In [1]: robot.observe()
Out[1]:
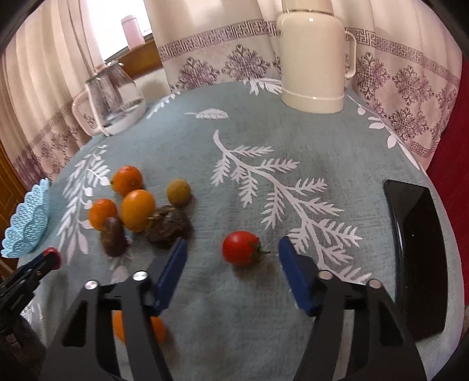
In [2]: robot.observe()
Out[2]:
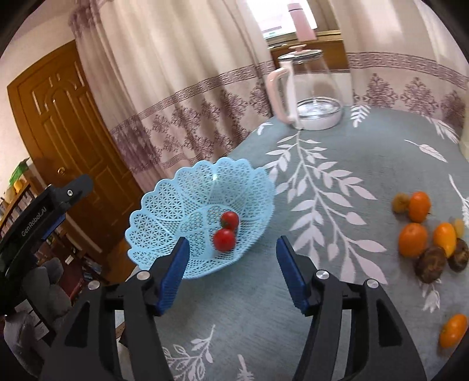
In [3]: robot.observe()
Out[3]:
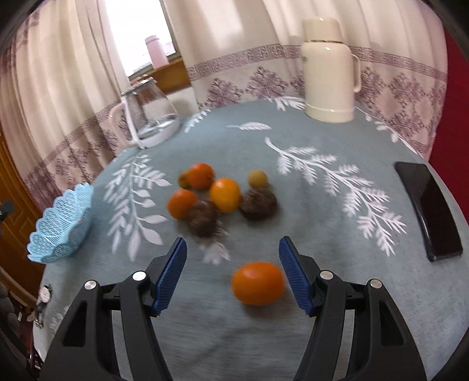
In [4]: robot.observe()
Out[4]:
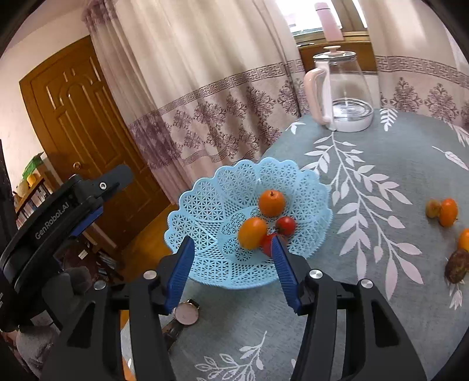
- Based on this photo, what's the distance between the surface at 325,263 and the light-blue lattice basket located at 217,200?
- 0.194m
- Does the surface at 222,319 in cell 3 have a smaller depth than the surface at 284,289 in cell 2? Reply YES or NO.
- YES
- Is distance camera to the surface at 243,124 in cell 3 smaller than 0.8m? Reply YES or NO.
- YES
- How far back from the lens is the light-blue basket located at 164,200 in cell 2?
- 0.300m
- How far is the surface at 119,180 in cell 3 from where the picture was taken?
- 0.365m
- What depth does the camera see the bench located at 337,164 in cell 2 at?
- 0.269m
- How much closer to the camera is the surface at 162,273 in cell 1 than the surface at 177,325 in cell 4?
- 0.096m
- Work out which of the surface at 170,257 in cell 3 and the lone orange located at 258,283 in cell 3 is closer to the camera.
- the surface at 170,257 in cell 3
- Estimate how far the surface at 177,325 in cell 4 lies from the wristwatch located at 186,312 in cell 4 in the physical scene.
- 0.023m
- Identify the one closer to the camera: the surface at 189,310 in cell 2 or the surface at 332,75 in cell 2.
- the surface at 189,310 in cell 2
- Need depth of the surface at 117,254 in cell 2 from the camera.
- 1.418m
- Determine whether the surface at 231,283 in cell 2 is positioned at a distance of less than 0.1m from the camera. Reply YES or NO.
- NO
